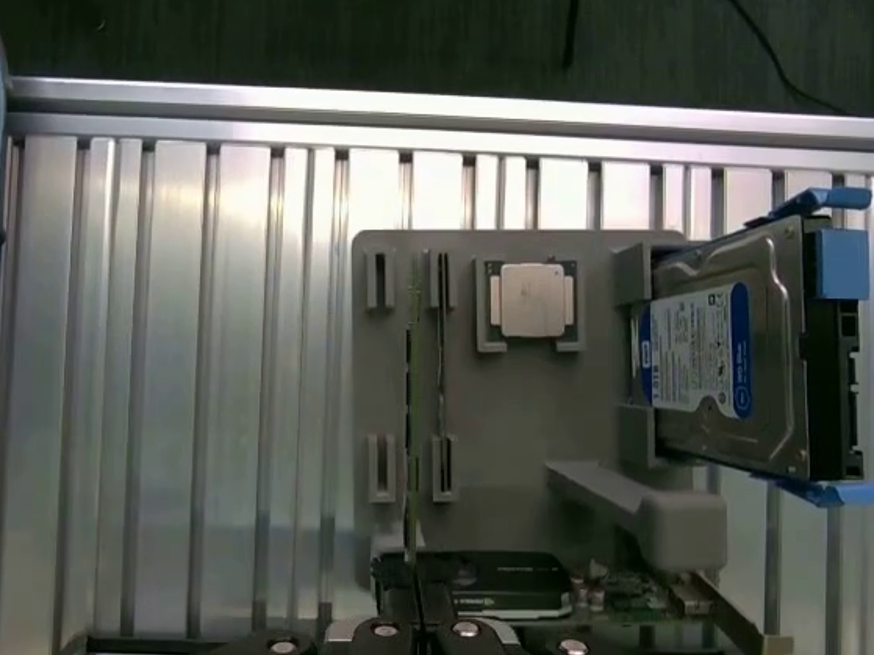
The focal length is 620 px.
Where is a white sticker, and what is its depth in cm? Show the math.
Location: (693, 338)
Endpoints: (692, 292), (695, 410)
Span in the image = √((695 - 692)² + (410 - 292)²) = 118 px
Actual span ≈ 5.7 cm
Depth = focal length × actual span / span in the image = 620 × 5.7 / 118 = 29.9 cm
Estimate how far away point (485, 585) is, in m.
0.303
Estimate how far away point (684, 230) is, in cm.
38.6
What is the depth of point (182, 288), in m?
0.374
